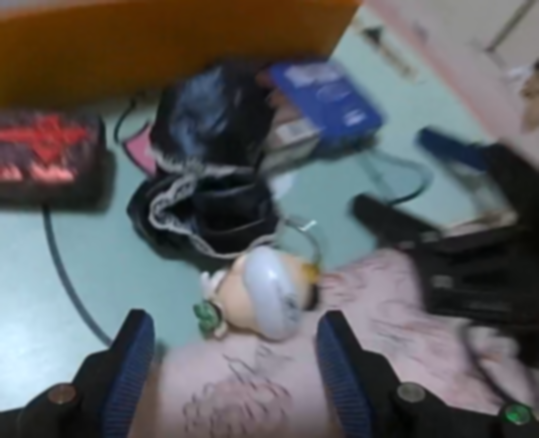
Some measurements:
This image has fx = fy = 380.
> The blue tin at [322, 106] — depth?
Roughly 246mm.
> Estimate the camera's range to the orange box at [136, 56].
Roughly 197mm.
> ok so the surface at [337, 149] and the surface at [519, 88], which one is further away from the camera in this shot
The surface at [519, 88].
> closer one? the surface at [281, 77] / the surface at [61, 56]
The surface at [61, 56].
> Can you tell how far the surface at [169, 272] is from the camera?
Roughly 181mm.
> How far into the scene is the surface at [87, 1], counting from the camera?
Roughly 148mm.
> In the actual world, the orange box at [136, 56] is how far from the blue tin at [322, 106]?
Roughly 122mm.
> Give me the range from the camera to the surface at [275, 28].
Roughly 232mm.
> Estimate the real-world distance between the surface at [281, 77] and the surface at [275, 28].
Roughly 34mm.
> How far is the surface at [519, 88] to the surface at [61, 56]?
Roughly 982mm.
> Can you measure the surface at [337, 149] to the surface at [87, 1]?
Roughly 188mm.
